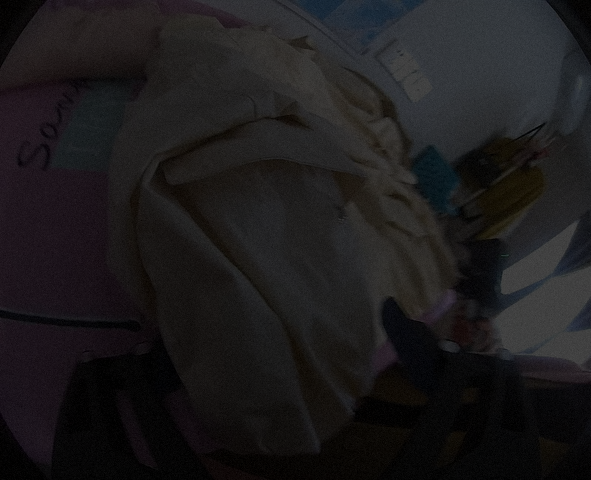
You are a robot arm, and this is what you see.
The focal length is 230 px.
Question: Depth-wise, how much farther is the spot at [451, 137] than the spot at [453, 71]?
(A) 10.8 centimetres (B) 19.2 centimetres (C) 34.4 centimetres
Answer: (C) 34.4 centimetres

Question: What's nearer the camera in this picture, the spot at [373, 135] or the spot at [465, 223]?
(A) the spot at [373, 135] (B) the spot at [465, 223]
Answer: (A) the spot at [373, 135]

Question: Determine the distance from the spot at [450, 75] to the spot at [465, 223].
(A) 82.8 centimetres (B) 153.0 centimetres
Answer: (A) 82.8 centimetres

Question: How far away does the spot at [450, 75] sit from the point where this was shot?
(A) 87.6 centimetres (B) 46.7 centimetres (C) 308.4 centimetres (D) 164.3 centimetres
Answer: (B) 46.7 centimetres

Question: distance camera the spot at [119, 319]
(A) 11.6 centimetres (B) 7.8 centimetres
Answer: (B) 7.8 centimetres

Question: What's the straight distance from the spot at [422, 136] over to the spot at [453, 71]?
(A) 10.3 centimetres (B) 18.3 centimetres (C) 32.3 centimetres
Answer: (C) 32.3 centimetres

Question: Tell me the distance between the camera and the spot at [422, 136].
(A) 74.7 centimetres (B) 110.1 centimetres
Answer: (A) 74.7 centimetres

